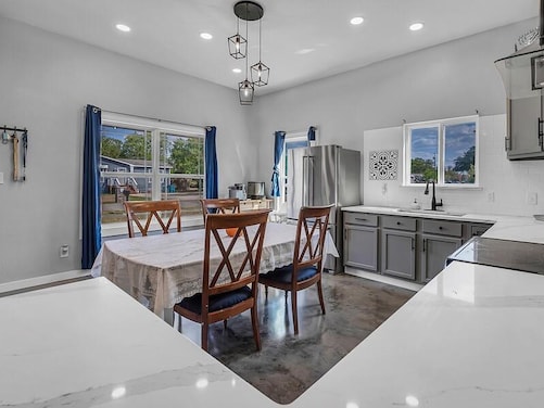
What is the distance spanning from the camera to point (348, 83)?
15.5ft

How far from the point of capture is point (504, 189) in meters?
3.29

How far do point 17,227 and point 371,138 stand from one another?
4.58 m

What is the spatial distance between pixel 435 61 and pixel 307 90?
2089mm

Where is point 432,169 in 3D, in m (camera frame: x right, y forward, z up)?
(2.11, 3.88, 0.45)

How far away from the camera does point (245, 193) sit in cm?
577

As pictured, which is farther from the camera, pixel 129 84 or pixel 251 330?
pixel 129 84

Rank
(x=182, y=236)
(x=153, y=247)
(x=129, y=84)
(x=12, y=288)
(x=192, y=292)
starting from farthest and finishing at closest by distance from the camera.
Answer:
(x=129, y=84) → (x=12, y=288) → (x=182, y=236) → (x=153, y=247) → (x=192, y=292)

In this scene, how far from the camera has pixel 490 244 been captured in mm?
1606

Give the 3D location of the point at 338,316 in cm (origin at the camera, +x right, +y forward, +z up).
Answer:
(63, 286, -106)

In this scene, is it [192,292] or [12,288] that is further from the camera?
[12,288]

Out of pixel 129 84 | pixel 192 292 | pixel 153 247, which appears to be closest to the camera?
pixel 192 292

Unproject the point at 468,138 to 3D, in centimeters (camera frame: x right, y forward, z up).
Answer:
(239, 358, 80)

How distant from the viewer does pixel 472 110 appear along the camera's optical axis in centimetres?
351

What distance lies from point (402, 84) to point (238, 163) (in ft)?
10.3

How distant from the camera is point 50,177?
12.9 feet

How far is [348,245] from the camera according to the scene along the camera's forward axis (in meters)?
4.13

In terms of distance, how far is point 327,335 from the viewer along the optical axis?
8.22ft

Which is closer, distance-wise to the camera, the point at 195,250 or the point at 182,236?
the point at 195,250

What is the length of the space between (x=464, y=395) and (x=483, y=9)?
3.87m

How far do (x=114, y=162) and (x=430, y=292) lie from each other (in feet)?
15.1

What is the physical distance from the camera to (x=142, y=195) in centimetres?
485

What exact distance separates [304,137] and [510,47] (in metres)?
3.08
